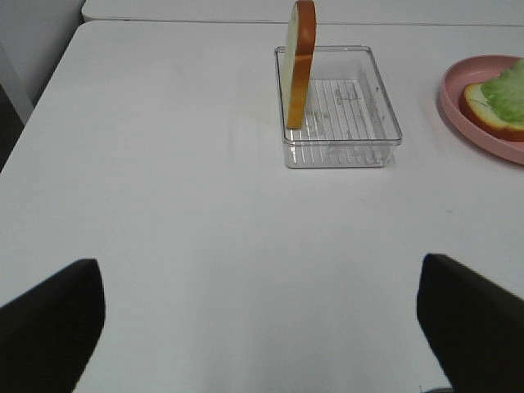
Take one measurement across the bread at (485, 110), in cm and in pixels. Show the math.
Real size ≈ 9.2 cm
Edge pixels: (464, 90), (516, 141)
Apparent size = √((516 − 464)² + (141 − 90)²) = 73 px
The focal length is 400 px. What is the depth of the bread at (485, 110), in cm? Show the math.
Distance from the camera = focal length × real size ÷ apparent size = 400 × 9.2 ÷ 73 = 50.4 cm
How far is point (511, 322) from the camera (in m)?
0.082
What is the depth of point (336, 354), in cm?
34.2
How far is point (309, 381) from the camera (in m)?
0.328
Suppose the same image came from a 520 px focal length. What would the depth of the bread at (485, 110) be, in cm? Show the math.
Distance from the camera = focal length × real size ÷ apparent size = 520 × 9.2 ÷ 73 = 65.5 cm
